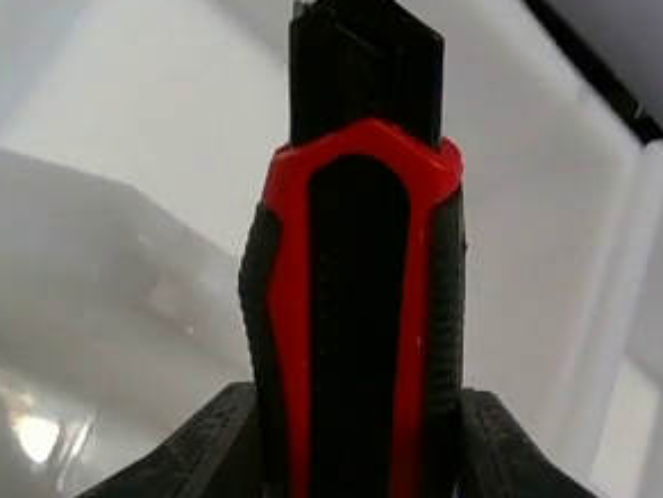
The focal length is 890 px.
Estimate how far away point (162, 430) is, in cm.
24.8
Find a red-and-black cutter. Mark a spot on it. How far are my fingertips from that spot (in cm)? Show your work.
Where the fingertips would meet: at (361, 409), depth: about 14.9 cm
Red-and-black cutter: at (359, 278), depth: about 12.4 cm
Forward = object depth - fingertip depth = 12.4 - 14.9 = -2.5 cm
Right of the fingertips: about 0.1 cm
Down from the fingertips: about -2.1 cm
Distance = sqrt(forward^2 + right^2 + down^2) = sqrt((-2.5)^2 + 0.1^2 + (-2.1)^2) = 3.3 cm
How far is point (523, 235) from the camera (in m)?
0.290
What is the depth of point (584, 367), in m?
0.250
